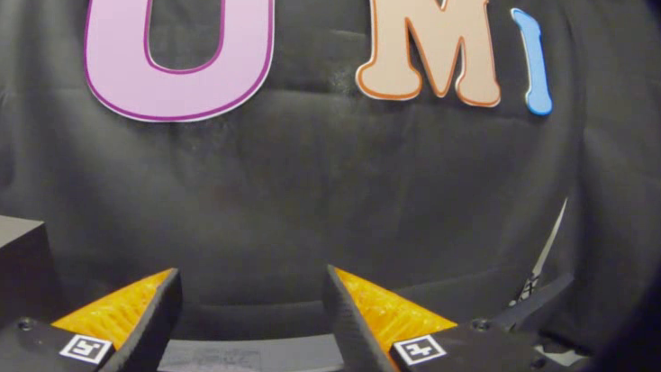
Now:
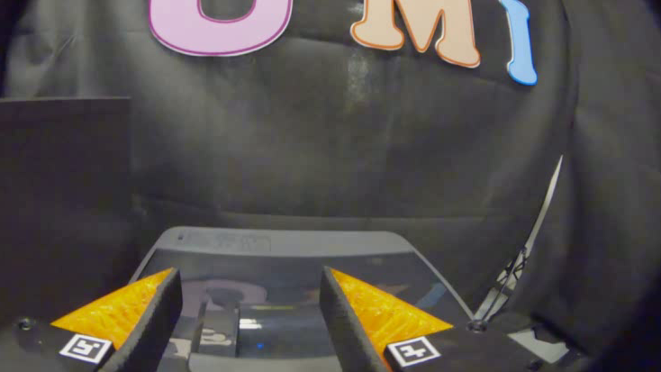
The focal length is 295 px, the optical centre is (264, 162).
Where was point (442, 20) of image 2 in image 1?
[462, 50]
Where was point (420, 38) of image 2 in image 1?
[439, 78]
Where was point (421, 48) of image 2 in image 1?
[440, 91]
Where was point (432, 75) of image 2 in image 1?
[450, 122]
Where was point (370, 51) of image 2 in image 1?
[380, 103]
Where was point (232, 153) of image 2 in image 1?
[207, 244]
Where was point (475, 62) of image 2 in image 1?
[495, 100]
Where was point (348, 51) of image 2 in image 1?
[351, 106]
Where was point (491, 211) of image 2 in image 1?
[503, 259]
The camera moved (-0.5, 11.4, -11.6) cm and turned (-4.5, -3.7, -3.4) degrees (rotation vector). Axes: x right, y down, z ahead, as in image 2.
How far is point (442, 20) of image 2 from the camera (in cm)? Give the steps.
In image 1: (462, 50)
Lens distortion: too large to triangulate
Estimated depth ≈ 44.1 cm
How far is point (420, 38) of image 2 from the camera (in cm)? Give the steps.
In image 1: (439, 78)
Lens distortion: too large to triangulate
Estimated depth ≈ 44.7 cm
